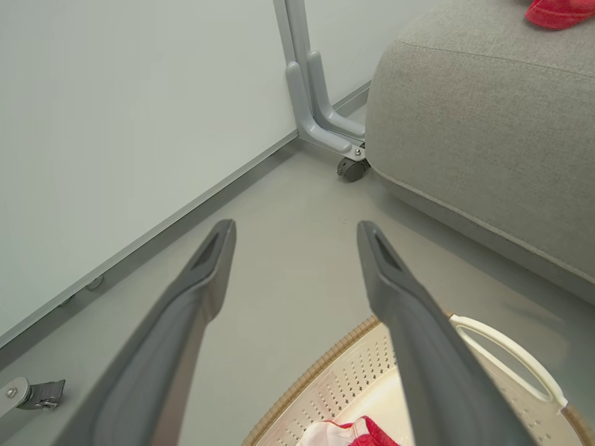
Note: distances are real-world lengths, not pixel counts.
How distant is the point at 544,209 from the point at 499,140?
0.098 m

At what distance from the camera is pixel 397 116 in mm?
449

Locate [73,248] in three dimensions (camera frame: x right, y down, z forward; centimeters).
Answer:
(-39.3, 4.5, 51.5)

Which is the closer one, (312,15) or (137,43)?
(137,43)

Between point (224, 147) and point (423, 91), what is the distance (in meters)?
0.400

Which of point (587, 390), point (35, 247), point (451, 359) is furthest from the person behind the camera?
point (35, 247)

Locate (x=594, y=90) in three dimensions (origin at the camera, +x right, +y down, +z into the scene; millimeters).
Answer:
(286, -127, 282)

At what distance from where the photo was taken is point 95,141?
0.464 m

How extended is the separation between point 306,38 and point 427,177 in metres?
0.421

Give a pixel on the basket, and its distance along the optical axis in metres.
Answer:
(517, 355), 0.282 metres

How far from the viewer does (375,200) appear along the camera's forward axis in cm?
65.8

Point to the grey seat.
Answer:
[511, 135]

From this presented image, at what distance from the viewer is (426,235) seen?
582mm

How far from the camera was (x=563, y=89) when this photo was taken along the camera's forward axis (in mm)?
298

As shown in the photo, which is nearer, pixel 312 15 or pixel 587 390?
pixel 587 390

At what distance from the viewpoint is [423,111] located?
41.1 cm

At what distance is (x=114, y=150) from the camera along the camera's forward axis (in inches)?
19.36

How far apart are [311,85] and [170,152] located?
0.370 meters

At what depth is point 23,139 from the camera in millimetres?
399
